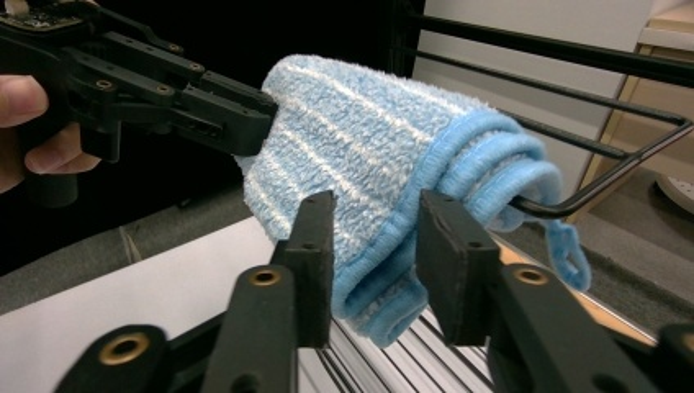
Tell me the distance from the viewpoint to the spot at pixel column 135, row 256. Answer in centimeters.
132.3 cm.
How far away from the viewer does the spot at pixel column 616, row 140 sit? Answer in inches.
45.2 in.
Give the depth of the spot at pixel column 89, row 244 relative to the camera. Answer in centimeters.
136.9 cm.
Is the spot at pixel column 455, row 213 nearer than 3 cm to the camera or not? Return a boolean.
False
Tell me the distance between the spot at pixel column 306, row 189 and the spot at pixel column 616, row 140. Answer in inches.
53.1 in.
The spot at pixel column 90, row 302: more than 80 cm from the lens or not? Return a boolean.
False
